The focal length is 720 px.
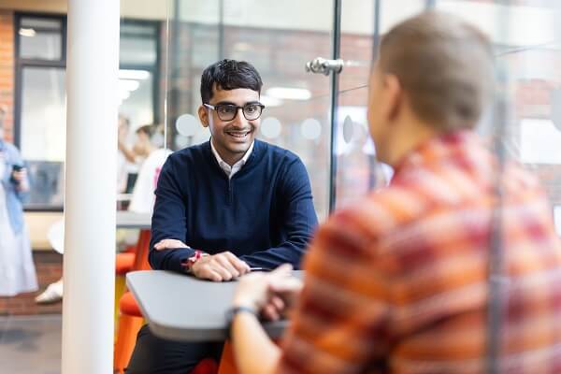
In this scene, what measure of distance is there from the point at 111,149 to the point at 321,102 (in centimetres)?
111

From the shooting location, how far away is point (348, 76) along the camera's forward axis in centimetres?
294

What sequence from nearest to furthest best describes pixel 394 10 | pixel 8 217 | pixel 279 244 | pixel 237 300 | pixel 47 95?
pixel 237 300, pixel 279 244, pixel 394 10, pixel 8 217, pixel 47 95

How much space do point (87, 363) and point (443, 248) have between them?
6.36 feet

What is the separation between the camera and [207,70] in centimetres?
212

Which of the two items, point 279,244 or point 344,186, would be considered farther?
point 344,186

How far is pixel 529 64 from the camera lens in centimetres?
145

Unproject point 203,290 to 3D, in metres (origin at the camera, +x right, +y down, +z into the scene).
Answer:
(-0.16, 0.21, 1.46)

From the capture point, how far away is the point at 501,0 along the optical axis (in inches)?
39.8

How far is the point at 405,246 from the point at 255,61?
3.14 metres

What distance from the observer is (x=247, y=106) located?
2.06 metres

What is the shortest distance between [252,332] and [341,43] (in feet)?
6.94

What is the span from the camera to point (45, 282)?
596 centimetres

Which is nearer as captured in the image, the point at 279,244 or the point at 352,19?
the point at 279,244

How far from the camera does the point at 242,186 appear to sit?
6.77 ft

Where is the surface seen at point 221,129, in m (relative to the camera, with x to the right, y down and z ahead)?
(-0.17, -0.17, 2.08)

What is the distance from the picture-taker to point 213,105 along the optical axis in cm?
209

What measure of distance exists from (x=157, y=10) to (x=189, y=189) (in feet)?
12.4

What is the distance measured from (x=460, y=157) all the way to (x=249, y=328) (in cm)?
41

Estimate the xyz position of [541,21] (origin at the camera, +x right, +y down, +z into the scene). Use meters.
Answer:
(0.53, -0.34, 1.47)

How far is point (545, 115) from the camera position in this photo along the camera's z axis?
59.0 inches

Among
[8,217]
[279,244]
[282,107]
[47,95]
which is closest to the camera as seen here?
[279,244]

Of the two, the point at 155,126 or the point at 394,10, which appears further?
the point at 155,126
